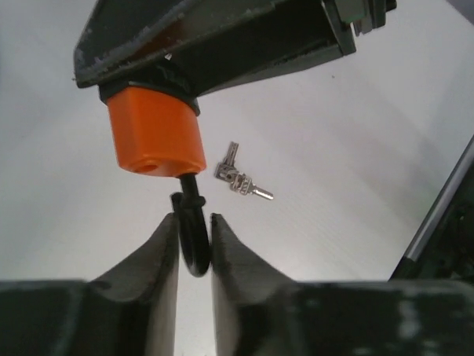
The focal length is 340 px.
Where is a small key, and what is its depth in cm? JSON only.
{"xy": [242, 186], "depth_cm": 31.6}
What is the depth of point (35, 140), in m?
0.290
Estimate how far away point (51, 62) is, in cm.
30.8
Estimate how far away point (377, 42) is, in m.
0.391
